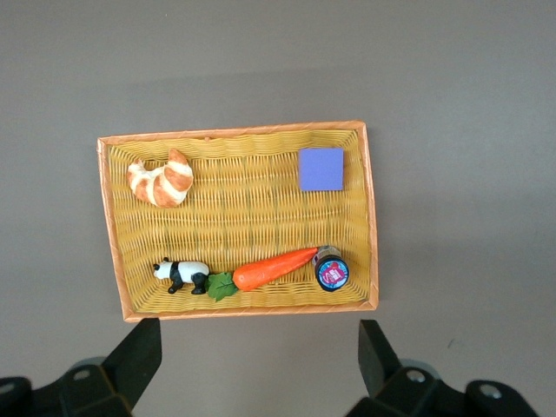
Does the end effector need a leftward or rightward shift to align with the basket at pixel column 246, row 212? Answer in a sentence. For the basket at pixel column 246, row 212, it's left.
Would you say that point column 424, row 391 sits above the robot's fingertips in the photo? No.
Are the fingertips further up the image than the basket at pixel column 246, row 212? No.
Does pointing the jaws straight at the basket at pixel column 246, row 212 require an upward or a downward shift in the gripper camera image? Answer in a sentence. Shift up.
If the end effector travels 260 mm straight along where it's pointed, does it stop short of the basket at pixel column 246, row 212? yes
